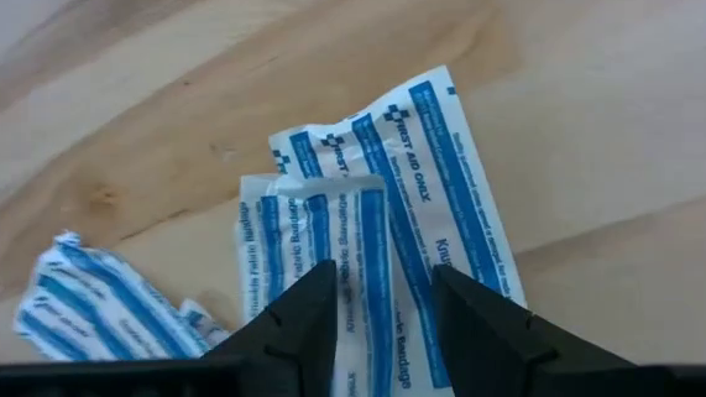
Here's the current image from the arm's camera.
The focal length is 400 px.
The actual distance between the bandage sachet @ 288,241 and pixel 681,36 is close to 10.9cm.
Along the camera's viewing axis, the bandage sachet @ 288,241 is 12.0cm out.
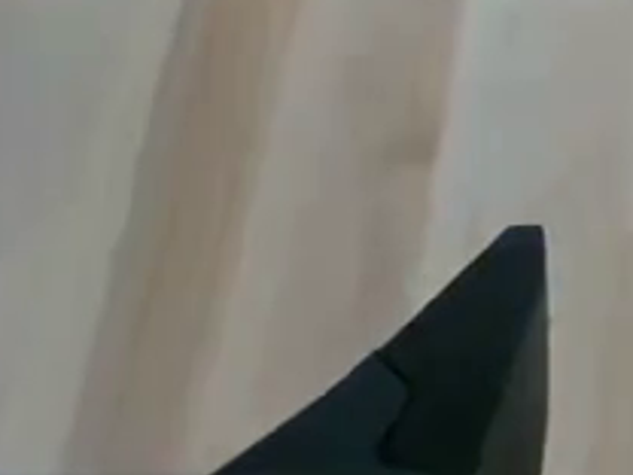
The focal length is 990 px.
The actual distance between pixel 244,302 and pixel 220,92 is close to 5.7cm.
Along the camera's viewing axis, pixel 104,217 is 26.3cm out.
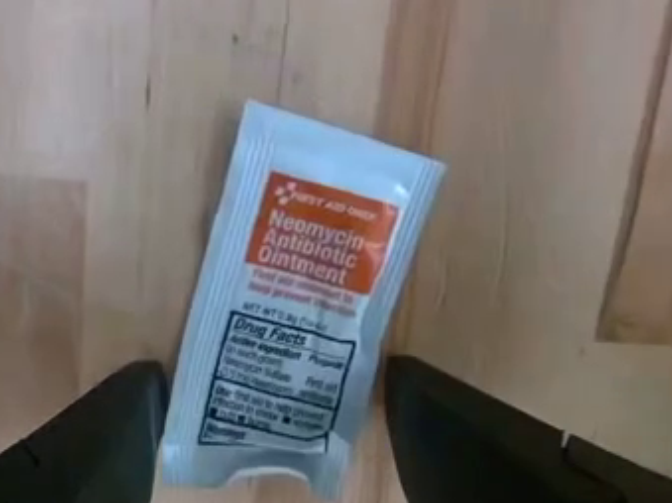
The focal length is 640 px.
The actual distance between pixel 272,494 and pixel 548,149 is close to 6.3cm.
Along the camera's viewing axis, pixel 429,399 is 9.0cm out.
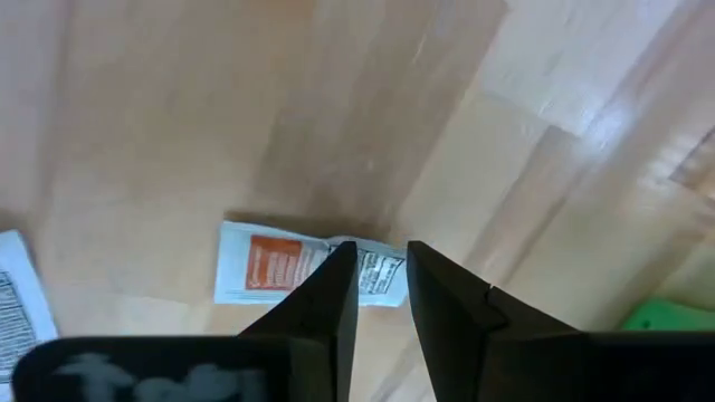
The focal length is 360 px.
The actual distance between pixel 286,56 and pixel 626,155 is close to 11.0cm.
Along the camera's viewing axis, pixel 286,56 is 8.5cm out.
